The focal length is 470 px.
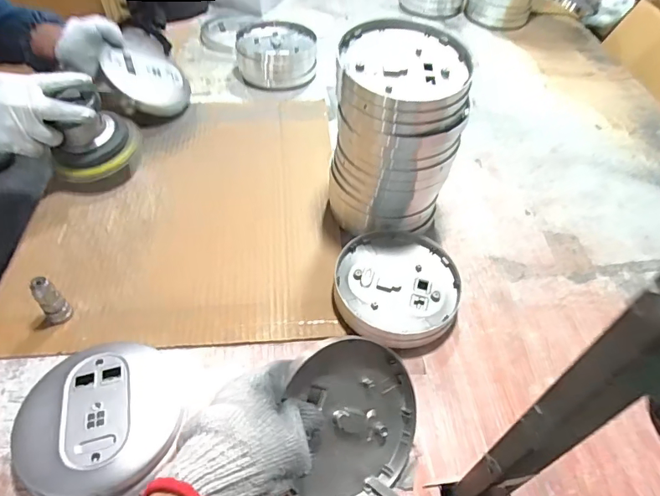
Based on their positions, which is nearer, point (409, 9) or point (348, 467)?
point (348, 467)

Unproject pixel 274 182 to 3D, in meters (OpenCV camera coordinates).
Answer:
(-0.073, -0.087, 0.614)

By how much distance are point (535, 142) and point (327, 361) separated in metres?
0.54

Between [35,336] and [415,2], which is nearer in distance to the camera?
[35,336]

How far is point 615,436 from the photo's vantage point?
435 mm

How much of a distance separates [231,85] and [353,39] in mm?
356

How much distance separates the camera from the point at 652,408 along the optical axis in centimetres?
44.7

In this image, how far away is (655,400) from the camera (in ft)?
1.47

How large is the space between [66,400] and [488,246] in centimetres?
48.3

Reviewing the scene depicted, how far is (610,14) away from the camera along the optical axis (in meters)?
1.04

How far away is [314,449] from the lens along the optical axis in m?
0.37

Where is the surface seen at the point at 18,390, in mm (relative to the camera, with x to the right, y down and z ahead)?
(-289, 132, 432)

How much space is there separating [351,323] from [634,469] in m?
0.29

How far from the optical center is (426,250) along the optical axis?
0.54 m

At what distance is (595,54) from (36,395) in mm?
1066

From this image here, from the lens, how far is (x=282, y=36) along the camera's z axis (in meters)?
0.80

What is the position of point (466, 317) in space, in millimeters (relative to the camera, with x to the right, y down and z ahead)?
(151, 76, 515)

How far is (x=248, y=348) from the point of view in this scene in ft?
1.56

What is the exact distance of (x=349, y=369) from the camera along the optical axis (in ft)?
1.30

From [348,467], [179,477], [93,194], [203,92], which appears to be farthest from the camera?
[203,92]

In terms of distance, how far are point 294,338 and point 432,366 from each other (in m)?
0.14

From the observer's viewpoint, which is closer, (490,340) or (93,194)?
(490,340)

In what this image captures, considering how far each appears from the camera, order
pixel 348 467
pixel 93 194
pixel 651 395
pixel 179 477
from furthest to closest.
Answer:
pixel 93 194
pixel 651 395
pixel 348 467
pixel 179 477
